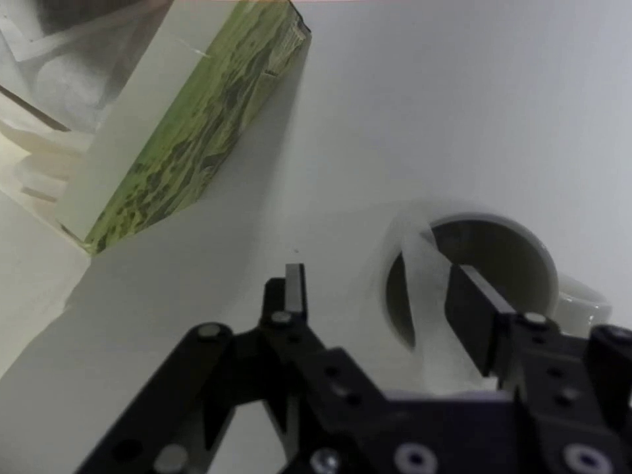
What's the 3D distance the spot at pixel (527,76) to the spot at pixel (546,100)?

18 mm or so.

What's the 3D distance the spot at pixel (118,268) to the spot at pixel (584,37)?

325 mm or so.

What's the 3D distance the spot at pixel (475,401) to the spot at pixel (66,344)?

350 mm or so.

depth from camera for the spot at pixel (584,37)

I'd estimate 268 mm.

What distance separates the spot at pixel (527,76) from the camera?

Looks like 276 mm.

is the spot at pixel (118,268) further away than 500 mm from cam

no

